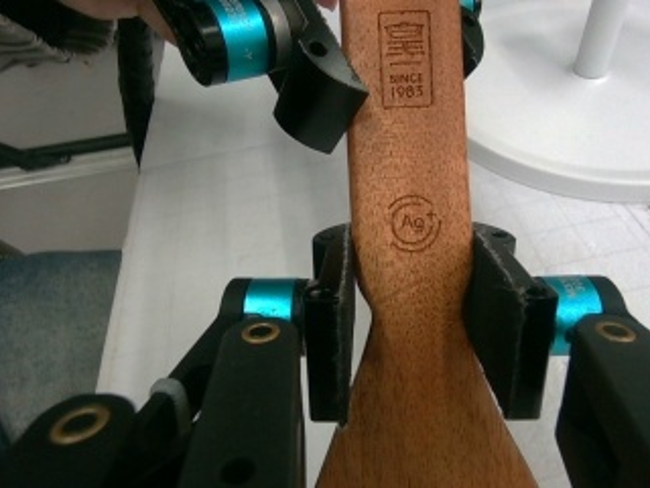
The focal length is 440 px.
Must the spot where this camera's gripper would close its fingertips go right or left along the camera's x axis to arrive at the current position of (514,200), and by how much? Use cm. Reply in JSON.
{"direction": "right", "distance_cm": 7.7}

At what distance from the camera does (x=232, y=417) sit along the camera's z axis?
5.2 cm

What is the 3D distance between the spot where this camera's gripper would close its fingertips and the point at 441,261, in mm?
27

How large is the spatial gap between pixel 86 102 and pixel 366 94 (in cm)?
179.7

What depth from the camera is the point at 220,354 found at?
2.51 inches

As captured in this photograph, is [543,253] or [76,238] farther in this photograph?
[76,238]

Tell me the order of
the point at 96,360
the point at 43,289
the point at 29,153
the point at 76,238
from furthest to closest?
1. the point at 29,153
2. the point at 76,238
3. the point at 43,289
4. the point at 96,360

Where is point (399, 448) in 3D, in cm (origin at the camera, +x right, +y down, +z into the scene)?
(1.4, 3.9, 8.2)

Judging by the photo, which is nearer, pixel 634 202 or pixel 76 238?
pixel 634 202

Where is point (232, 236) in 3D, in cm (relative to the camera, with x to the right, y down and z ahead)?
(-4.6, -0.4, 22.7)

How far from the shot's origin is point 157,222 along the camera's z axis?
242 millimetres

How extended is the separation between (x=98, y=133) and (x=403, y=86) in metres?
1.597

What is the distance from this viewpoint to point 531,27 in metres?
0.302

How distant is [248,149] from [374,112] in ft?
0.641

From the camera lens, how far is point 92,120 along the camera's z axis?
1522mm

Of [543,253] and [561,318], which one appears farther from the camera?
[543,253]

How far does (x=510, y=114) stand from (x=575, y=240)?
0.087 meters

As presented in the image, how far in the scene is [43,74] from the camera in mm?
1785

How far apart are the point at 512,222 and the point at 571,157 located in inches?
1.95

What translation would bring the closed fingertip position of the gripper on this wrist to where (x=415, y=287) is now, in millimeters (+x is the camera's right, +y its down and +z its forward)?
(-1, 2, -27)

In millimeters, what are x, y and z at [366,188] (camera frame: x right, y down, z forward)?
(8, -11, 86)

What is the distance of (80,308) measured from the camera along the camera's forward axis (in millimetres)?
294

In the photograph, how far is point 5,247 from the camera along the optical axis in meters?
0.374

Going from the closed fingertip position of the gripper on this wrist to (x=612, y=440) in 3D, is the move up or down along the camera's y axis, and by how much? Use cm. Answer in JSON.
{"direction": "down", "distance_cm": 1.7}

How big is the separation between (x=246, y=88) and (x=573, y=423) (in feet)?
0.992

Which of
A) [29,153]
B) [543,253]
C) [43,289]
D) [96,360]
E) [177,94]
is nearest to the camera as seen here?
[543,253]

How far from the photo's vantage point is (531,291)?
2.62 inches
